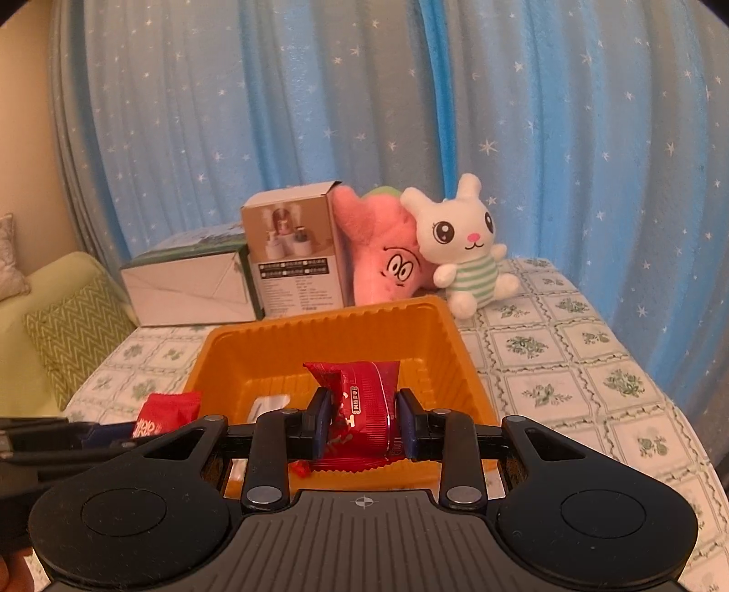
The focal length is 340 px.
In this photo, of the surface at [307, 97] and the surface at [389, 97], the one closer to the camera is the surface at [389, 97].
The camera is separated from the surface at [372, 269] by 47.7 centimetres.
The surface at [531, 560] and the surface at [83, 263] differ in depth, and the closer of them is the surface at [531, 560].
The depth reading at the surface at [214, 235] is 56.8 centimetres.
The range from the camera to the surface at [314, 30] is 53.8 centimetres.
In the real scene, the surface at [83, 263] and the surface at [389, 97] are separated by 130.8 centimetres, point to point.
